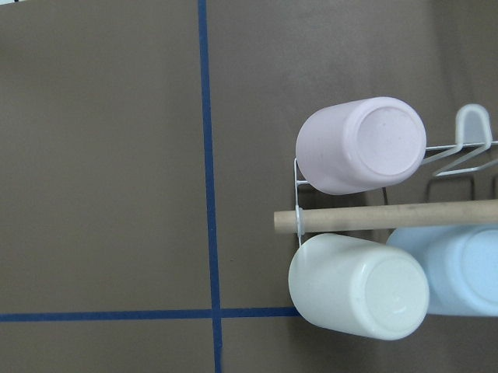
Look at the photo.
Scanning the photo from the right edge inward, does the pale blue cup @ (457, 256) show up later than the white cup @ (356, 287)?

no

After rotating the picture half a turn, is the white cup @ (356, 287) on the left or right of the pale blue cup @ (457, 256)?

right

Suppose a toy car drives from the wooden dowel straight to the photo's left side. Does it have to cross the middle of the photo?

yes

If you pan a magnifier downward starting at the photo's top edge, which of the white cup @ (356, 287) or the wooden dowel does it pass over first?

the wooden dowel

